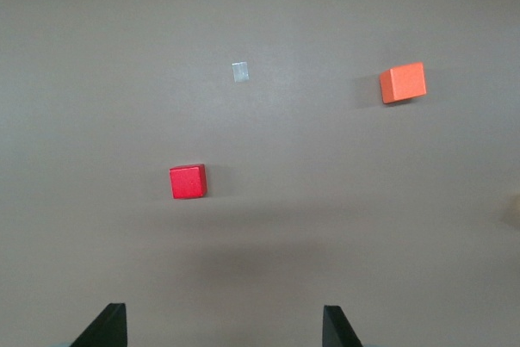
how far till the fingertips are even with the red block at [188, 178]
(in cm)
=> 37.6
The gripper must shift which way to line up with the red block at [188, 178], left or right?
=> left
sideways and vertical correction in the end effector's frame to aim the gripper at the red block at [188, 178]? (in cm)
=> left by 8.5 / up by 4.2
